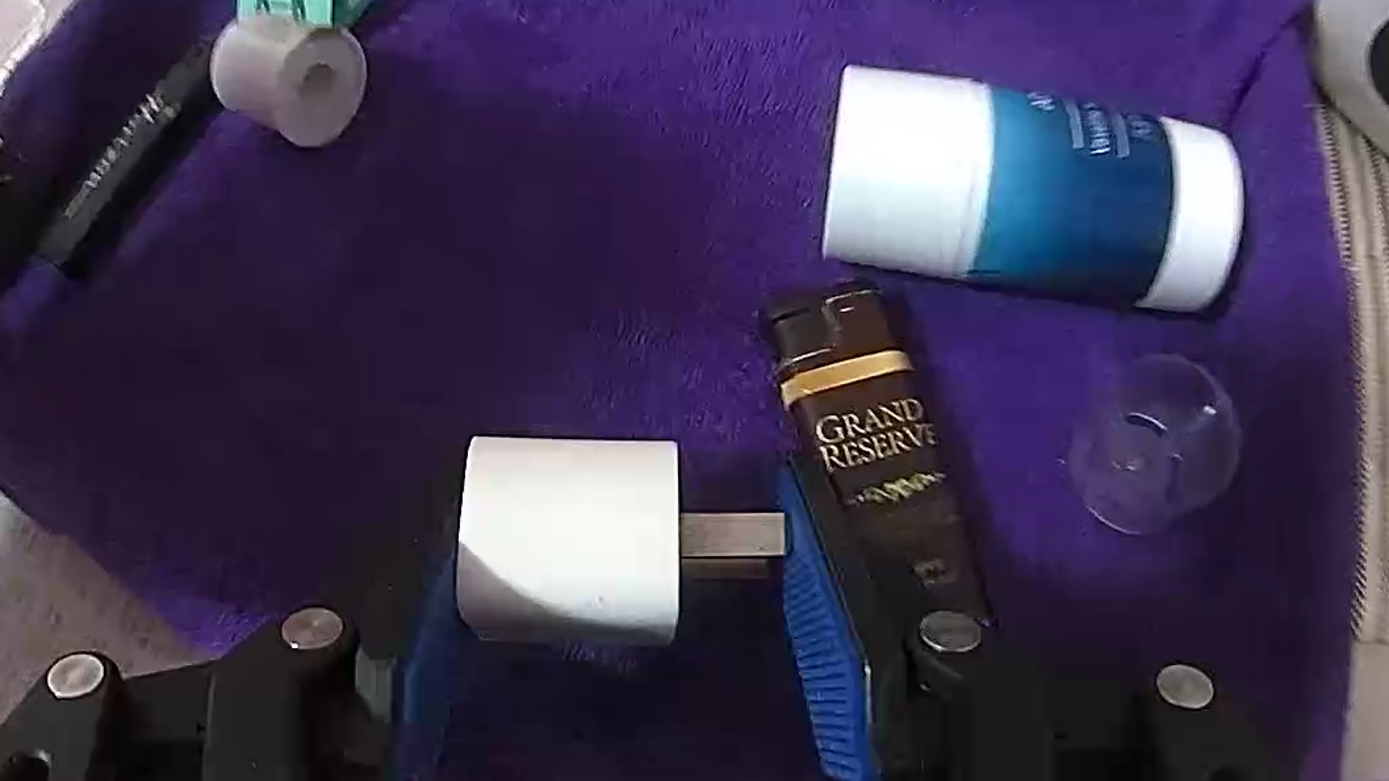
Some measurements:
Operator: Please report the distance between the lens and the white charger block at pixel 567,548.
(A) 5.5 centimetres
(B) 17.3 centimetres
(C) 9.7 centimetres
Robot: (C)
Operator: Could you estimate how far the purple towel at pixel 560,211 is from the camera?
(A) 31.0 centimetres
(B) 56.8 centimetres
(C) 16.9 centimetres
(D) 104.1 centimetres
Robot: (C)
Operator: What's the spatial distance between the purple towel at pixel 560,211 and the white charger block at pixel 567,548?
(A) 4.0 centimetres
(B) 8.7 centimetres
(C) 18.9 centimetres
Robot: (B)
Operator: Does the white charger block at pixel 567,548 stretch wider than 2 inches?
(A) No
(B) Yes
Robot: (A)
